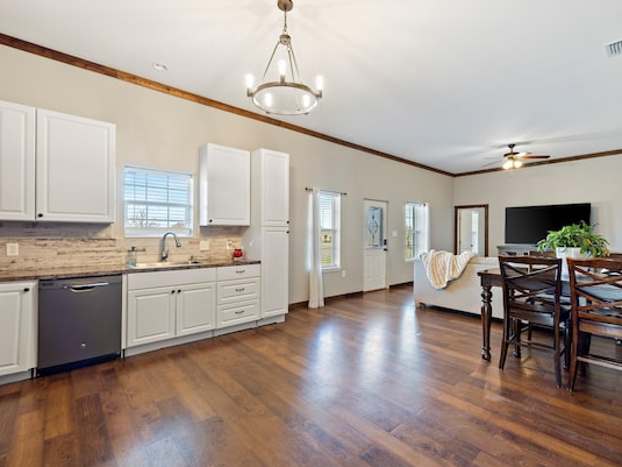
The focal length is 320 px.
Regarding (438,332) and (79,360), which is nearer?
(79,360)

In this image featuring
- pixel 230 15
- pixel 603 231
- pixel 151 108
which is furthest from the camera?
pixel 603 231

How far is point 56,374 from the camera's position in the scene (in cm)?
285

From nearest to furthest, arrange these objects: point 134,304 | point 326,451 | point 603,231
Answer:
point 326,451, point 134,304, point 603,231

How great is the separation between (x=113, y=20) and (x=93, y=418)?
3091 millimetres

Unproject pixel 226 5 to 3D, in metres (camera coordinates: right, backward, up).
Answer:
(-0.66, -2.55, 1.78)

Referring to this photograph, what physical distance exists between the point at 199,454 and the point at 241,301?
7.30 ft

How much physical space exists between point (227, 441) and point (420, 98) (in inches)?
164

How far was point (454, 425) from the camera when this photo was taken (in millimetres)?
2036

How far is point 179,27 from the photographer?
2836 mm

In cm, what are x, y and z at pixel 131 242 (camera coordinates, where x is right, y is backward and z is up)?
(-200, -368, -10)

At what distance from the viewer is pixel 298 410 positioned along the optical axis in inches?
88.7

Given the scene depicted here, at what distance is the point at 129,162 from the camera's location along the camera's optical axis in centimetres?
368

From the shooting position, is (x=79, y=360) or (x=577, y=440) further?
(x=79, y=360)

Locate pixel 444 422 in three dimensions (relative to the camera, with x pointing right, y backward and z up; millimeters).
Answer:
(878, -2075, -1232)

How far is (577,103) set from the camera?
4.11m

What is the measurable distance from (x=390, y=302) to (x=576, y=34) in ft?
13.9

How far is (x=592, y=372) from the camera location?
276cm

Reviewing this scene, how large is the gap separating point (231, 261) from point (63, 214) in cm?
182

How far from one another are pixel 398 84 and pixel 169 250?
11.0 ft

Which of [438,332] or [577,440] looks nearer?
[577,440]

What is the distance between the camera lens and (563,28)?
2.66 meters

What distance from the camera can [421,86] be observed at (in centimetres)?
380
